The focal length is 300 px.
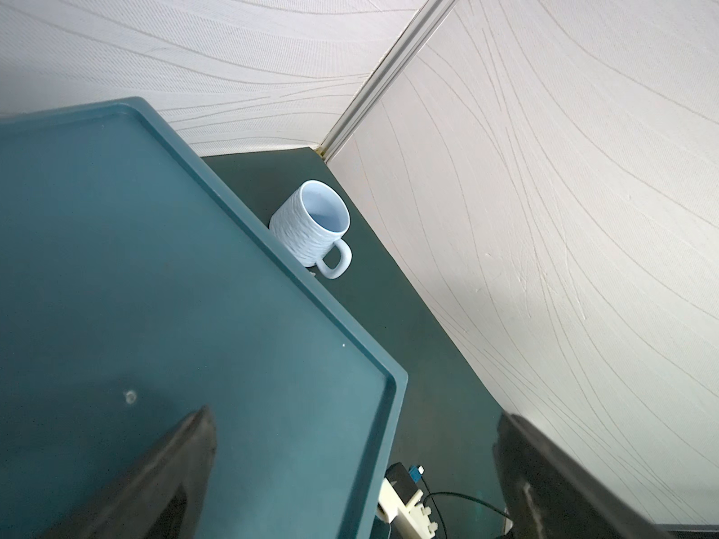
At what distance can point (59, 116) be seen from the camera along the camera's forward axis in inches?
4.63

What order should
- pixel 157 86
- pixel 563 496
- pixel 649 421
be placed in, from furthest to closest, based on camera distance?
pixel 649 421
pixel 157 86
pixel 563 496

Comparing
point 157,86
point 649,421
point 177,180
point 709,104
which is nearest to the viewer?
point 177,180

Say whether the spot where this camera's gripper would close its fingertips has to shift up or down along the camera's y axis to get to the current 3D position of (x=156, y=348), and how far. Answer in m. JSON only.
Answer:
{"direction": "up", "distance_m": 0.022}

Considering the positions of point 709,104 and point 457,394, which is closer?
point 709,104

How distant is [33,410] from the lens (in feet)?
0.26

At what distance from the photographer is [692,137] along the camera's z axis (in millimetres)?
424

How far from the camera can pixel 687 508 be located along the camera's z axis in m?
0.59

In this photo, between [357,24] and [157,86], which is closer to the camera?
[157,86]

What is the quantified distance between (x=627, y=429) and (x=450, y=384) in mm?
346

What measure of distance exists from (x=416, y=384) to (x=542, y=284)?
0.30 meters

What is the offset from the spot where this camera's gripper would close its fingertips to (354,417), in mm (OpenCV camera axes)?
(-1, 18, 52)

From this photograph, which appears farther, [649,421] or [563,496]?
[649,421]

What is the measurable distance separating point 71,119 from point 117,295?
0.245 feet

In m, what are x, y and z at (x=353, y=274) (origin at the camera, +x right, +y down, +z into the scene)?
(-0.011, 0.007, 0.542)

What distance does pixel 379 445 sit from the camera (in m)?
0.15

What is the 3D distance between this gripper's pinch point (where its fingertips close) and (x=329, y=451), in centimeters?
4.5

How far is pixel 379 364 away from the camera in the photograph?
171 mm

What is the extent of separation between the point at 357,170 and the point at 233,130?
11.88 inches

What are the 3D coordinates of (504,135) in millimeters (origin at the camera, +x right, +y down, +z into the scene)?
(255, -222, 531)

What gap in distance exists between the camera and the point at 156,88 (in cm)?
31.9

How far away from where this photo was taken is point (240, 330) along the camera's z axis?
0.423ft

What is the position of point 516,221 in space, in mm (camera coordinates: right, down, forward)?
(292, -85, 564)

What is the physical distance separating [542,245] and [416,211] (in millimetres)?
245

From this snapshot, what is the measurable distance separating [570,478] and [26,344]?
14.4 centimetres

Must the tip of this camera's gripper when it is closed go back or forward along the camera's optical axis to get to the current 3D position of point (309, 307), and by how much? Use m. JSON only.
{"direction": "forward", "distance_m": 0.062}

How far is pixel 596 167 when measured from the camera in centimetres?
48.4
